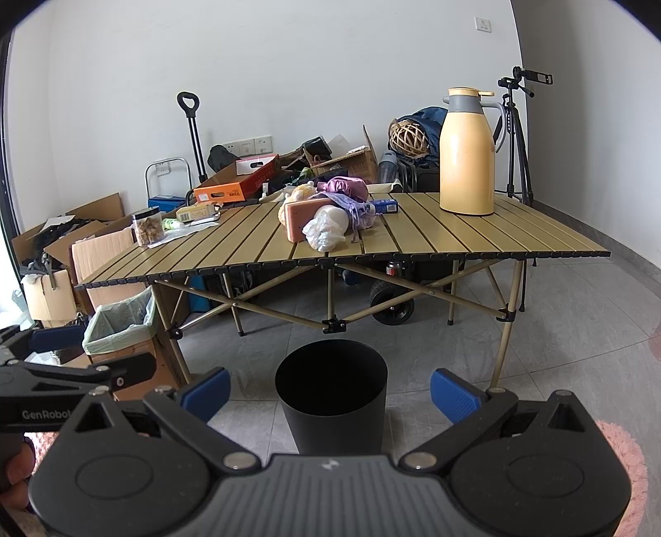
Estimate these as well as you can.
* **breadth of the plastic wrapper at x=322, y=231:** 5.8 centimetres
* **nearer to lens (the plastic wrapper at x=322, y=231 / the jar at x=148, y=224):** The plastic wrapper
